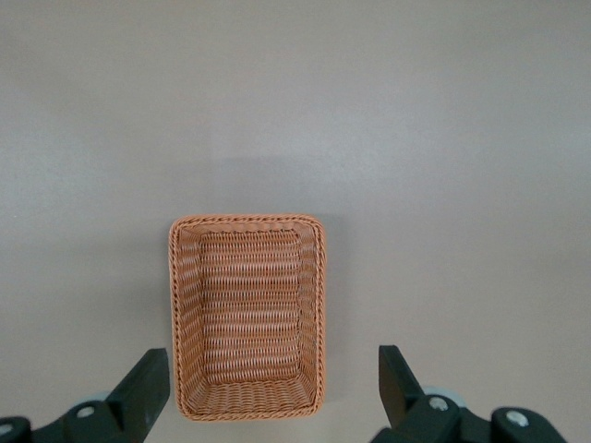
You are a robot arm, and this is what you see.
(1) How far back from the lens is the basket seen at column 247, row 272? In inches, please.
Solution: 24.5
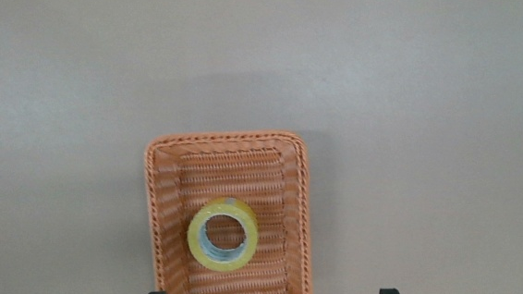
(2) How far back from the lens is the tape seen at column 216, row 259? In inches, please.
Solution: 22.7
